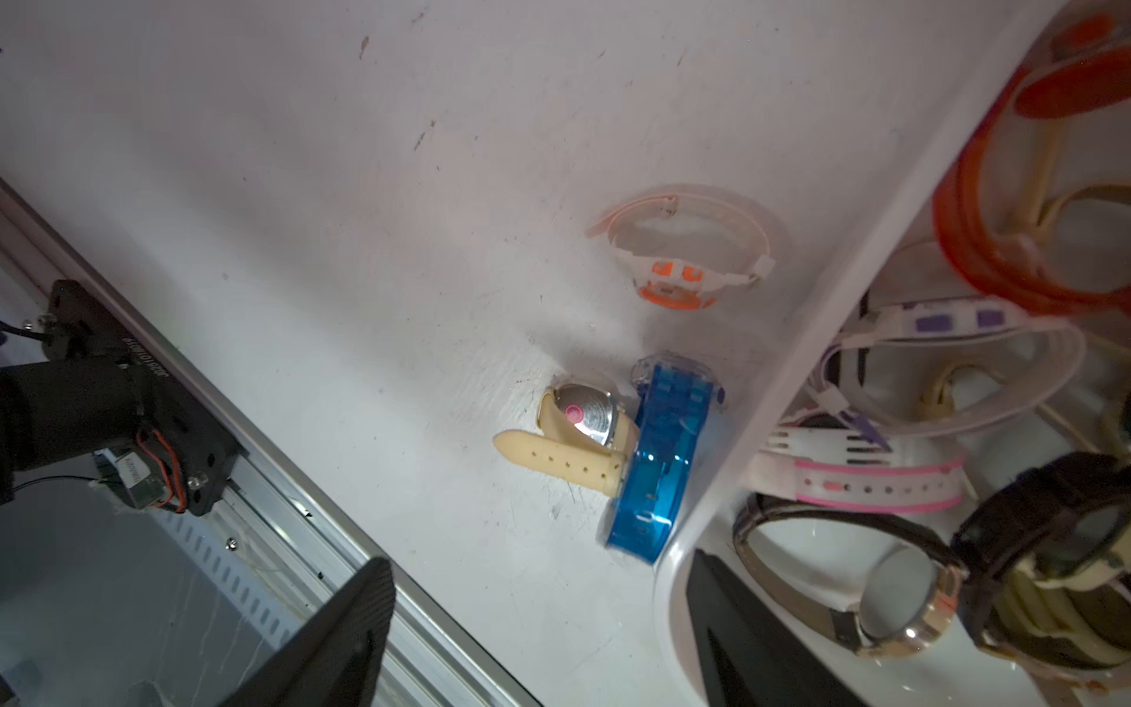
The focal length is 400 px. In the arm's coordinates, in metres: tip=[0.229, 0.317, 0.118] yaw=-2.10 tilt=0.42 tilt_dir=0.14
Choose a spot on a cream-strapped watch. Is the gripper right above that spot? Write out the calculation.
Cream-strapped watch: pixel (575, 441)
Going straight down, the gripper lands at: (590, 476)
Offset right in the image ≈ -0.007 m
Offset up in the image ≈ 0.011 m
Image right, in the arm's axes = (cos(yaw), sin(yaw)) = (cos(-2.10), sin(-2.10)) = (-0.505, -0.863)
Image up, in the arm's axes = (-sin(yaw), cos(yaw)) = (0.863, -0.505)
Move = offset right × image right + offset up × image up = -0.007 × (-0.505, -0.863) + 0.011 × (0.863, -0.505) = (0.013, 0.000) m
New position = tip + move = (0.229, 0.317) + (0.013, 0.000) = (0.242, 0.317) m
Length of the move = √(0.013² + 0.000²) = 0.013 m
Lined up (within 0.02 m)? 0.013 < 0.02, so yes
